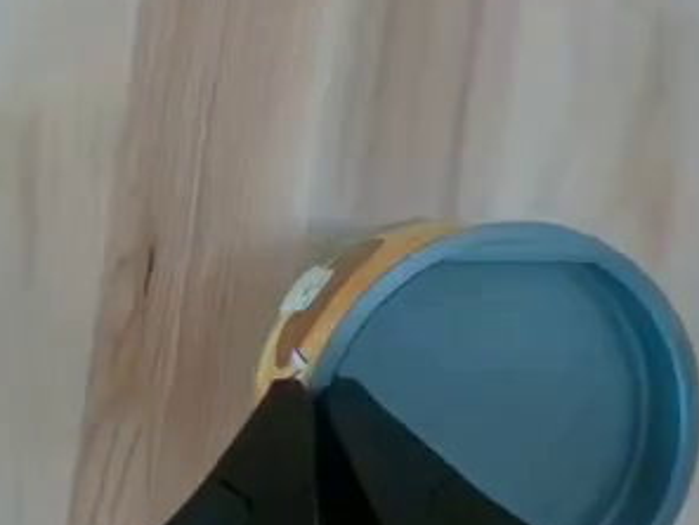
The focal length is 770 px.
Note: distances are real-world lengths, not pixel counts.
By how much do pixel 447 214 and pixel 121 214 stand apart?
0.244 feet

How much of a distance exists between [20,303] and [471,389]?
9.5cm

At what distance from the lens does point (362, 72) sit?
6.91 inches

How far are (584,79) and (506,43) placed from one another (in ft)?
0.069

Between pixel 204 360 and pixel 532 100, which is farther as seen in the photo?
pixel 532 100

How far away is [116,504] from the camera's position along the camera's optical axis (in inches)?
6.32

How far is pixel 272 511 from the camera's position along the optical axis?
0.065m

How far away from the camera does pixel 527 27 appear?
0.187 m

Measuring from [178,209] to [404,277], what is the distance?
0.067m

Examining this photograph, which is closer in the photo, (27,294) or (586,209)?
(27,294)

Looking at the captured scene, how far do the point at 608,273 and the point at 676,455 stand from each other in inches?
1.30

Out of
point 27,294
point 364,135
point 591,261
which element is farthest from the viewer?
point 364,135

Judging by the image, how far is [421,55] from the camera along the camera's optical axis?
0.589 feet

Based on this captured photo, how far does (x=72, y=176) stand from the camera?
15.7 cm

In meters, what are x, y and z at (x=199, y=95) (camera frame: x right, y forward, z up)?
(-0.033, 0.165, 0.037)

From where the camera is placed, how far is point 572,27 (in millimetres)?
190

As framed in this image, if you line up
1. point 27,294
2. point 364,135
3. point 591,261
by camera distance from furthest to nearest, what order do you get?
1. point 364,135
2. point 27,294
3. point 591,261

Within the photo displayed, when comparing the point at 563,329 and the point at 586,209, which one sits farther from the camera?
the point at 586,209

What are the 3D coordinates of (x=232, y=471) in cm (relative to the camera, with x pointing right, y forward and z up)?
(-1.1, 7.2, -2.0)

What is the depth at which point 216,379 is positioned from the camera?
16.7cm

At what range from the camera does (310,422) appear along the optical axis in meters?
0.088

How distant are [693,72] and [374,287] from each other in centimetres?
12.5

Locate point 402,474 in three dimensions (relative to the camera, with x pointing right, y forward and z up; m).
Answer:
(0.005, 0.075, -0.021)
